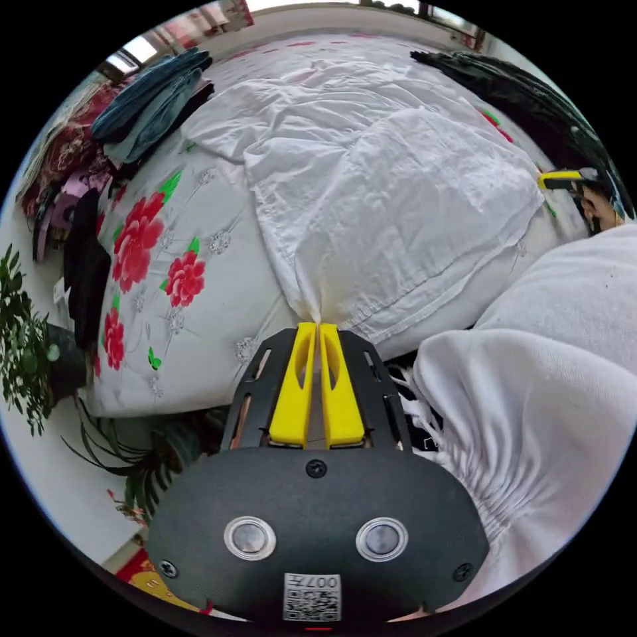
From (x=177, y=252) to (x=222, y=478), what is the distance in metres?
0.266

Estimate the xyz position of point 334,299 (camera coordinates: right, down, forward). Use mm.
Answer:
(14, -23, 178)

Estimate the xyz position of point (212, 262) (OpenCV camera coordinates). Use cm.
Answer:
(-12.5, -7.1, 18.8)

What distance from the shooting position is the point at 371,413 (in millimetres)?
68

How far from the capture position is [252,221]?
0.183m

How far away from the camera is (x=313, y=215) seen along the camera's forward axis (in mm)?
182

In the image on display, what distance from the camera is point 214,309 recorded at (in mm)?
185

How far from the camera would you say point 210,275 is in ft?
0.616

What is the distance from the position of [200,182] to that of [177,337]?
0.730ft

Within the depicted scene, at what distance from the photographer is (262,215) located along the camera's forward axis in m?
0.180

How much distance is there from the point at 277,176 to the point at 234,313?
0.551 feet

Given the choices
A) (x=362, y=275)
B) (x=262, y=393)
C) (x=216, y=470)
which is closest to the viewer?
(x=216, y=470)

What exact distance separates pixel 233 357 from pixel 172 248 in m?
0.181

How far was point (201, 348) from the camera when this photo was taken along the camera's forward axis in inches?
7.33

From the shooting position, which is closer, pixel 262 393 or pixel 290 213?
pixel 262 393

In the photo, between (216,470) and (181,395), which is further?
(181,395)

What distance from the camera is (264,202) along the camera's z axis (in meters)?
0.179

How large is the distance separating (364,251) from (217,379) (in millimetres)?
211

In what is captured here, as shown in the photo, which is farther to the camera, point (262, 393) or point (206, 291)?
point (206, 291)

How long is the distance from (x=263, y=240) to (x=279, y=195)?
0.189 feet

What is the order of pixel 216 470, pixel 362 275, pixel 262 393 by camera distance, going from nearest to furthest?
pixel 216 470, pixel 262 393, pixel 362 275

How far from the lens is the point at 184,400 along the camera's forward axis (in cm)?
19.9

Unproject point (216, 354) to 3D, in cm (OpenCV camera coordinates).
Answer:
(-11.3, 3.4, 18.4)
